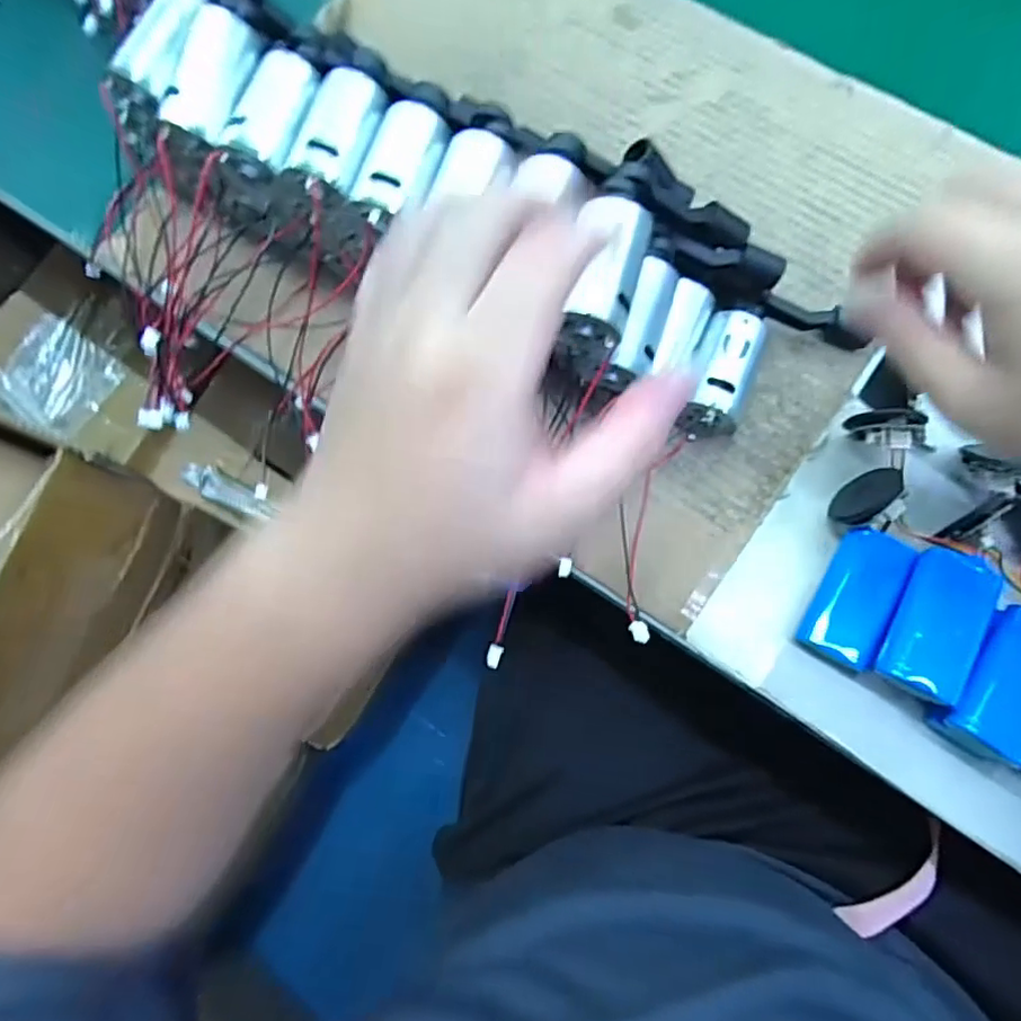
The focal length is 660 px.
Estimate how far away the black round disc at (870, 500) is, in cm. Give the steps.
Edges: (832, 522), (900, 469)
Real size: about 4.5 cm
Size in pixels = sqrt((900 - 832)^2 + (522 - 469)^2) = 86 px
Distance from the camera = focal length * real size / size in pixels = 660 * 4.5 / 86 = 34.5 cm
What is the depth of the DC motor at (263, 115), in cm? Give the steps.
Edges: (297, 52), (239, 177)
Real size: about 6.8 cm
Size in pixels = sqrt((297 - 239)^2 + (177 - 52)^2) = 138 px
Distance from the camera = focal length * real size / size in pixels = 660 * 6.8 / 138 = 32.5 cm
